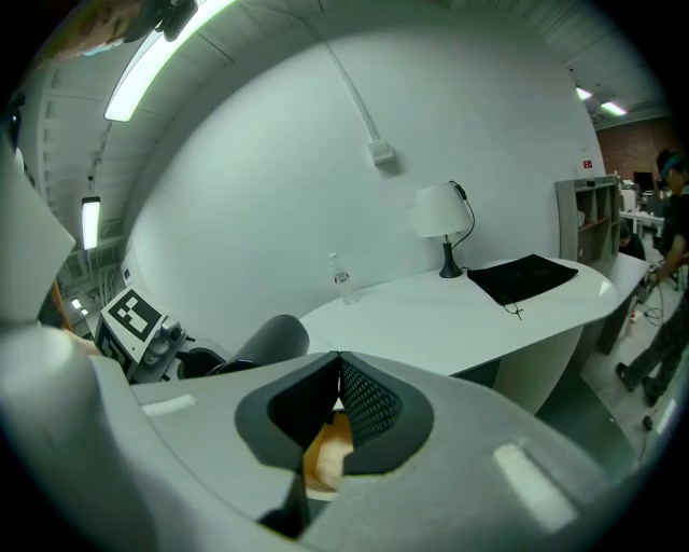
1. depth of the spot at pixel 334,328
56.0 centimetres
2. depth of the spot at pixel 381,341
41.8 centimetres
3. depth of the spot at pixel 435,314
43.2 centimetres
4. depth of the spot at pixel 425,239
67.2 centimetres
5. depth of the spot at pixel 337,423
40.8 centimetres
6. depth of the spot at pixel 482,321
32.3 centimetres
